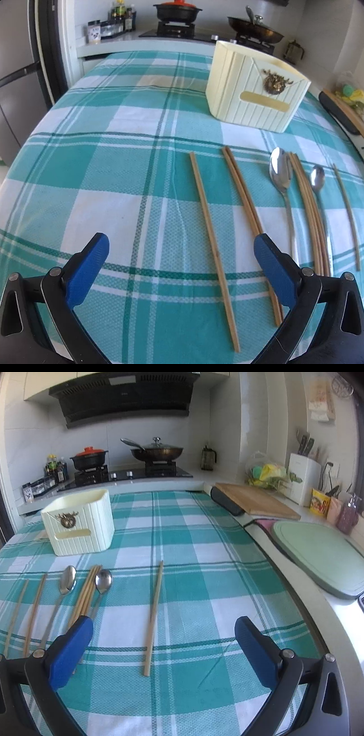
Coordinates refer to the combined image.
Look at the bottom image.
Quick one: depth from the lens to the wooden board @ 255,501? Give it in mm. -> Roughly 512mm from the viewpoint.
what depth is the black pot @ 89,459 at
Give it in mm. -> Approximately 783mm.
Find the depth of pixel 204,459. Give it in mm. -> Its depth is about 1137mm.
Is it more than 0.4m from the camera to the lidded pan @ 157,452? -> Yes
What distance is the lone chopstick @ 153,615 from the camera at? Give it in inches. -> 9.8in.
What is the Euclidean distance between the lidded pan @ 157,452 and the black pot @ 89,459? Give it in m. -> They're about 0.402m apart.
